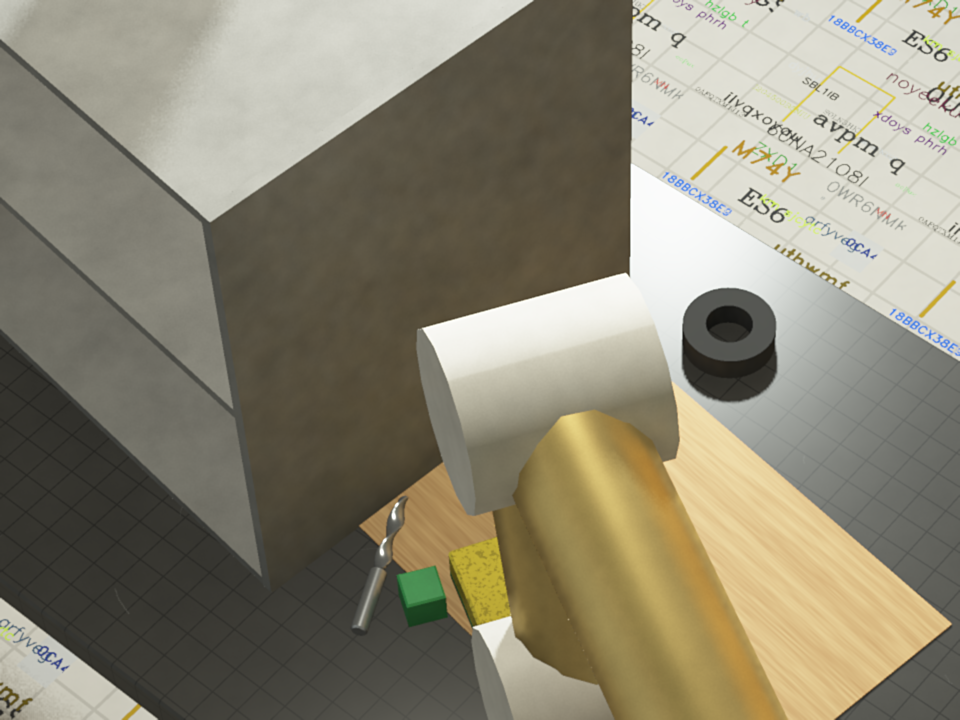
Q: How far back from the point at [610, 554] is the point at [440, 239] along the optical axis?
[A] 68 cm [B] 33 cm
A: [B] 33 cm
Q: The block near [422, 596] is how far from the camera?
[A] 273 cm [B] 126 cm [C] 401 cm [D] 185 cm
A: [D] 185 cm
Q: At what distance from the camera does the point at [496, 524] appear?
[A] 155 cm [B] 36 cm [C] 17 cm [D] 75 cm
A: [A] 155 cm
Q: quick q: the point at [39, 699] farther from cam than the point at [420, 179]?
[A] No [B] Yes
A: [B] Yes
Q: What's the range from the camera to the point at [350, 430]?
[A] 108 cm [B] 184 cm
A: [B] 184 cm
